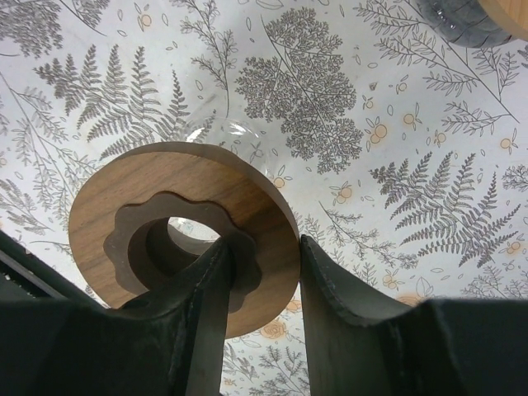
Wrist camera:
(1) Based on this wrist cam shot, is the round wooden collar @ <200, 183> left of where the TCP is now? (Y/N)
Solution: Y
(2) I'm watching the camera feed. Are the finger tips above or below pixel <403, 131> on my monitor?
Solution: below
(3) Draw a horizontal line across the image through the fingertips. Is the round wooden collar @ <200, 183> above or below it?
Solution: above
